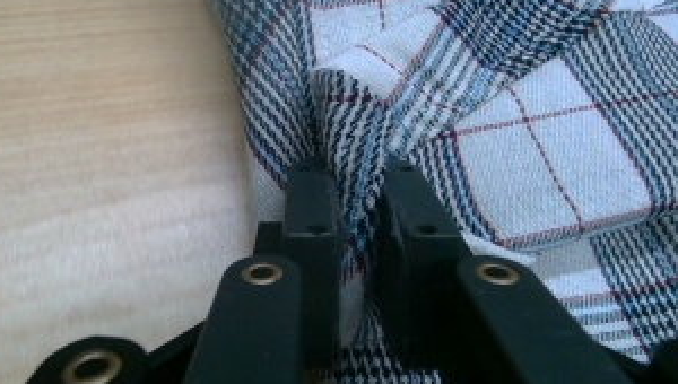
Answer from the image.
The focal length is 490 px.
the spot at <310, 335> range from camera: 75 millimeters.
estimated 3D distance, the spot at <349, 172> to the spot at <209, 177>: 43 millimeters.
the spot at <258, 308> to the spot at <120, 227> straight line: 60 millimeters.
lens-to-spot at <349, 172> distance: 91 millimeters.
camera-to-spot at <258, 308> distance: 63 millimeters.
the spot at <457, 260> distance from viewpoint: 76 millimeters.
